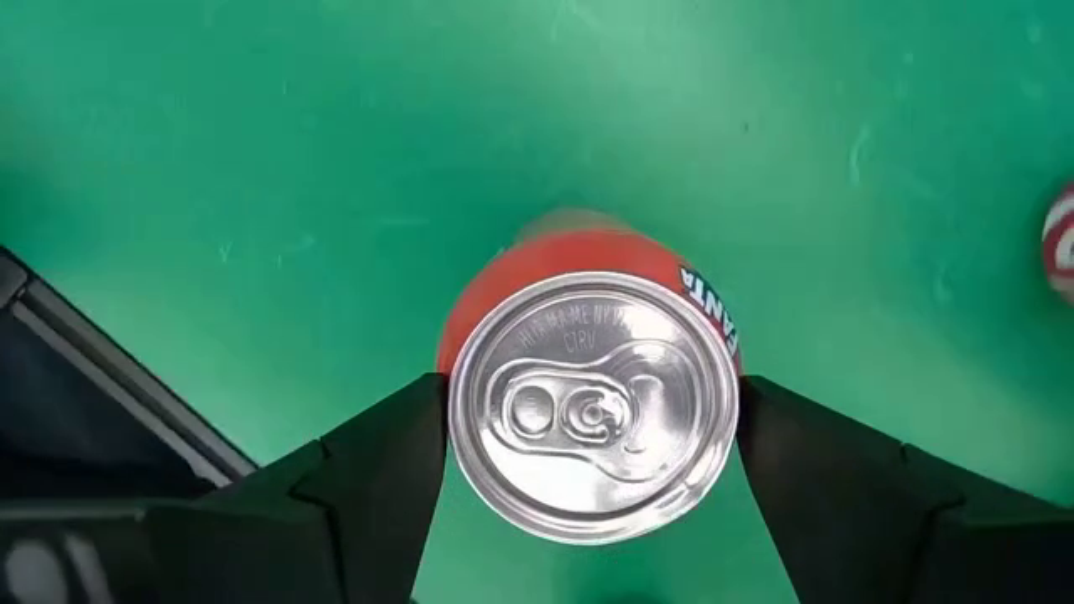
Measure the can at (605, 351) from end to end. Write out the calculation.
Physical size: about 5.9 cm
Edges: (518, 526), (659, 245)
Size in the image = sqrt((659 - 518)^2 + (526 - 245)^2) = 314 px
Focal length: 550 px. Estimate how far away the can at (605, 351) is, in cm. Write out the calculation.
Depth = focal length * physical size / size in the image = 550 * 5.9 / 314 = 10.3 cm
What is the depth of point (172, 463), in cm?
21.3
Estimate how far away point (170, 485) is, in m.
0.214
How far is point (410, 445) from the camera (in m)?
0.081
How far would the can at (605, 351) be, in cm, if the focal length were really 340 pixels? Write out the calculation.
Depth = focal length * physical size / size in the image = 340 * 5.9 / 314 = 6.4 cm
